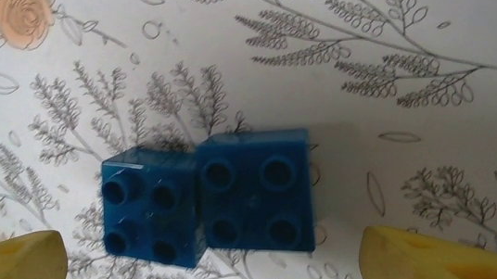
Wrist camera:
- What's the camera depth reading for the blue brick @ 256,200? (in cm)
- 10 centimeters
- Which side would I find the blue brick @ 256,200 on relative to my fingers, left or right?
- right
